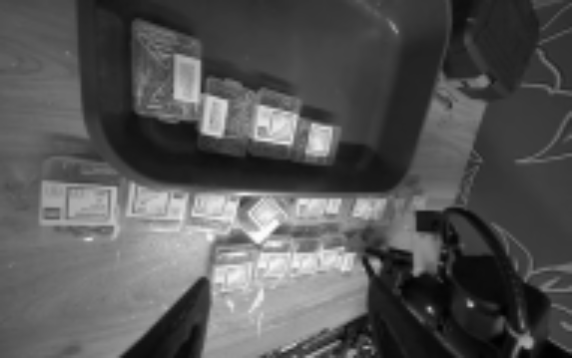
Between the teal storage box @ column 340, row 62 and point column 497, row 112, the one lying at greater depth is point column 497, row 112.
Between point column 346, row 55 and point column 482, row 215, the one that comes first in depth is point column 346, row 55.
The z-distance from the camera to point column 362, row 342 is 18.9 inches.
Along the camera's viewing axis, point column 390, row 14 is 10.9 inches out.
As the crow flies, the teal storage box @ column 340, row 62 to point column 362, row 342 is 22.5 inches.
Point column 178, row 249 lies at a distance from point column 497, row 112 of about 31.1 inches.
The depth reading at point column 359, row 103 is 12.0 inches.
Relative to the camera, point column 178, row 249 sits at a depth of 9.5 inches.
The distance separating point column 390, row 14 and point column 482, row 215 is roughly 23.2 inches.
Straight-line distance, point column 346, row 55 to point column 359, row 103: 2.6 inches.
